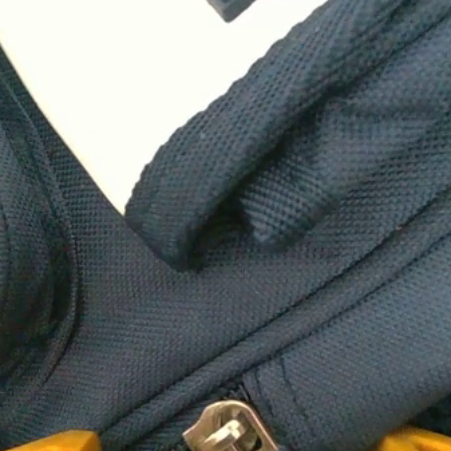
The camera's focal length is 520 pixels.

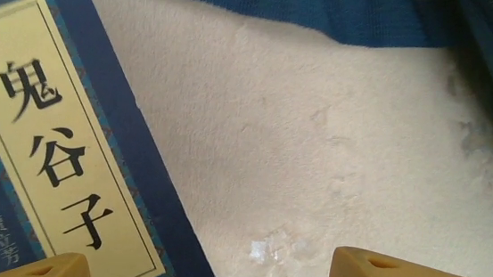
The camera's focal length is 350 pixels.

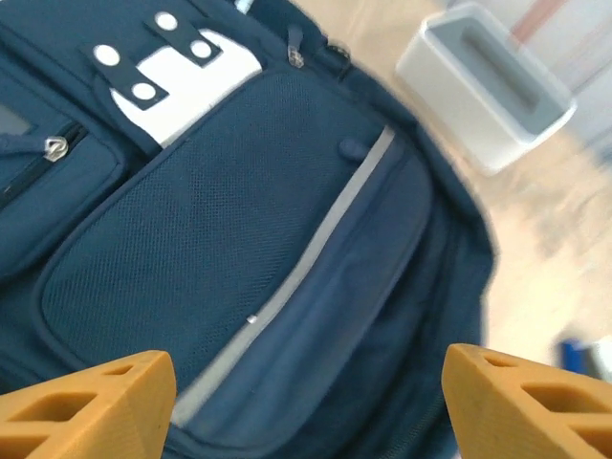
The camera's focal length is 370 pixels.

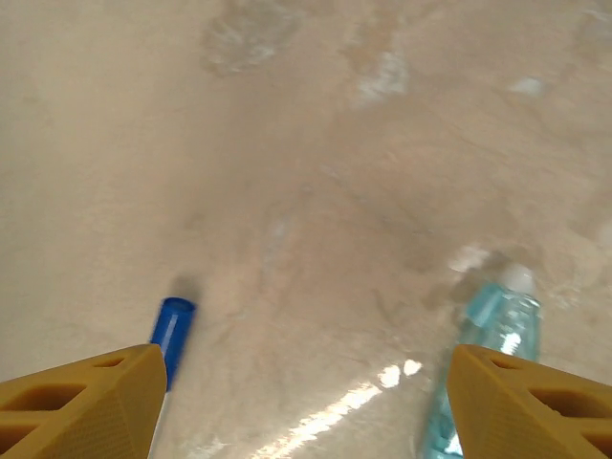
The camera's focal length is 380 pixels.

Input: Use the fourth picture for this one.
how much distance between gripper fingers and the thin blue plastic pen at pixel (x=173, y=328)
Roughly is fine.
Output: 6 centimeters
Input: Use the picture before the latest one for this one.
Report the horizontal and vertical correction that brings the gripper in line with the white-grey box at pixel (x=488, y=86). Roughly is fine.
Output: 20 centimeters right / 3 centimeters up
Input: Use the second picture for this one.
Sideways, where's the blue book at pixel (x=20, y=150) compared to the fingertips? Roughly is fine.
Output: 6 centimeters left
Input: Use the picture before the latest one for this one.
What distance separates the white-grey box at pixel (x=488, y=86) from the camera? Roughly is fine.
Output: 40 centimeters
